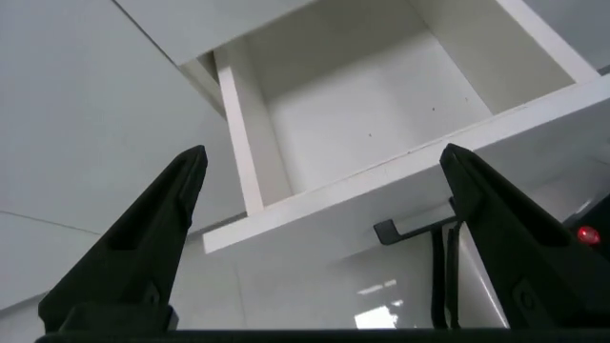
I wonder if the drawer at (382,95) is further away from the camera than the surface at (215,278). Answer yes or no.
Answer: no
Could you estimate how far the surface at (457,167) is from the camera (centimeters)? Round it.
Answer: 12 cm or so.
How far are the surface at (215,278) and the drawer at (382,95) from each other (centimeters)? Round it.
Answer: Looks like 62 cm.
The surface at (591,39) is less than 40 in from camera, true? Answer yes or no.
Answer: yes
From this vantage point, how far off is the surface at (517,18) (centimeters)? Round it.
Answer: Maybe 31 cm.
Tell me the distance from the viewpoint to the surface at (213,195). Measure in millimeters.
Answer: Maybe 594 mm.
